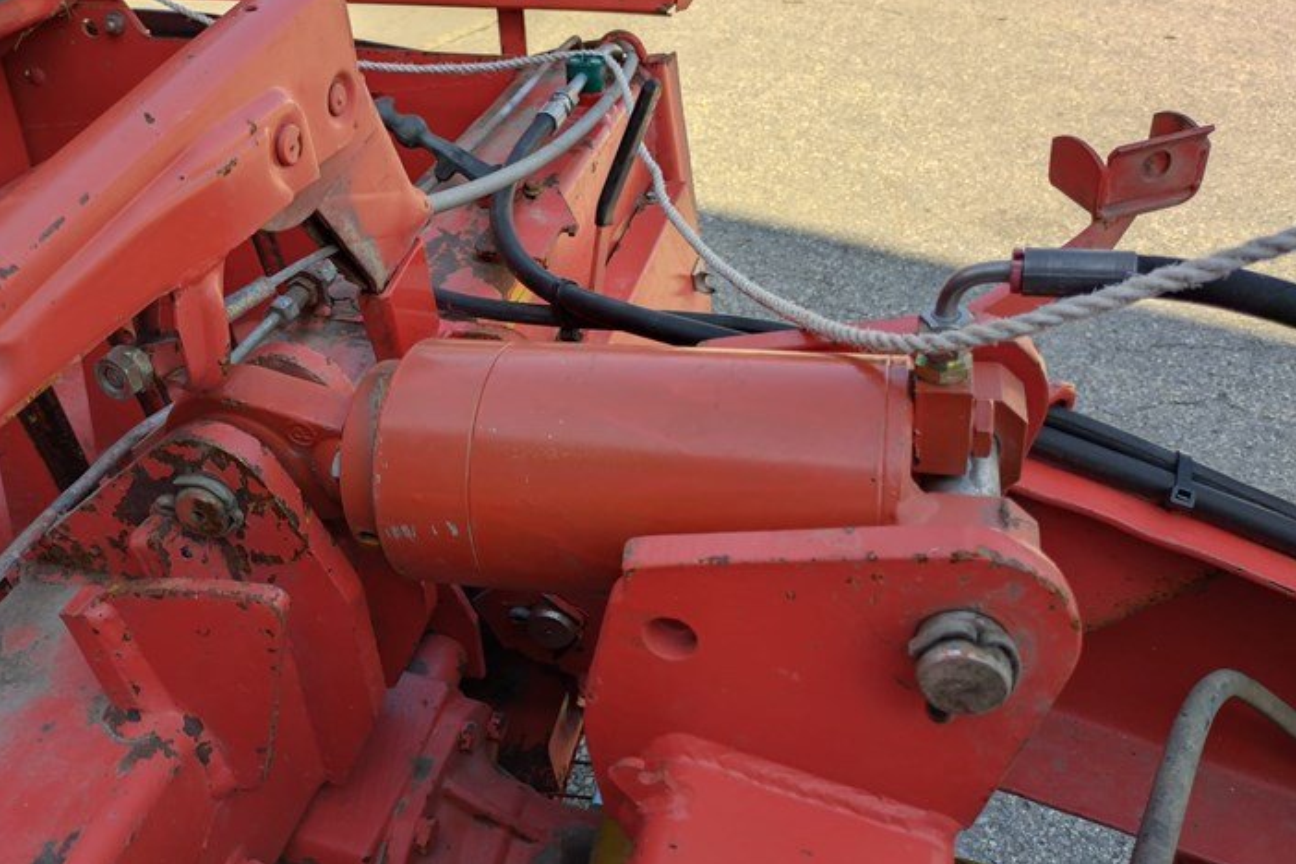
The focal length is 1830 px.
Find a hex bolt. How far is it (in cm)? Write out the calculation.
Position in the image: (964, 663)
Edge pixels: (920, 626), (1008, 696)
Apparent span = √((1008 − 920)² + (696 − 626)²) = 112 px
Physical span ≈ 6.0 cm
Distance from the camera = focal length × physical span / apparent span = 1830 × 6.0 / 112 = 98.0 cm
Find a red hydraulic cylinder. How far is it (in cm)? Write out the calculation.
Position in the image: (613, 453)
Edge pixels: (342, 475), (907, 431)
Apparent span = √((907 − 342)² + (475 − 431)²) = 567 px
Physical span ≈ 33.2 cm
Distance from the camera = focal length × physical span / apparent span = 1830 × 33.2 / 567 = 107.2 cm
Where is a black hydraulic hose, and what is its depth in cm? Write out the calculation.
Position in the image: (554, 318)
Edge pixels: (436, 300), (787, 325)
Apparent span = √((787 − 436)² + (325 − 300)²) = 352 px
Physical span ≈ 27.6 cm
Distance from the camera = focal length × physical span / apparent span = 1830 × 27.6 / 352 = 143.5 cm
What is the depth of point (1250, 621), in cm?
128.4
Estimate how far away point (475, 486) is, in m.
1.080
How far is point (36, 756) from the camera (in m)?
1.098
